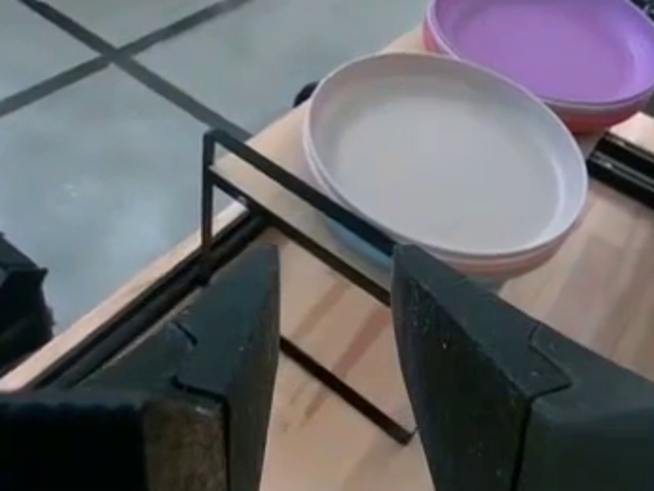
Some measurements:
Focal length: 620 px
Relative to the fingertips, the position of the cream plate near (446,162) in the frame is higher.
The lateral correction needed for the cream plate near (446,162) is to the right.
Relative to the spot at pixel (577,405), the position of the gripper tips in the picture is higher.
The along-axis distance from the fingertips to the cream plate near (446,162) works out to 30cm.
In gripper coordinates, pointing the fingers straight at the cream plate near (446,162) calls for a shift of 10cm to the right and 8cm down.
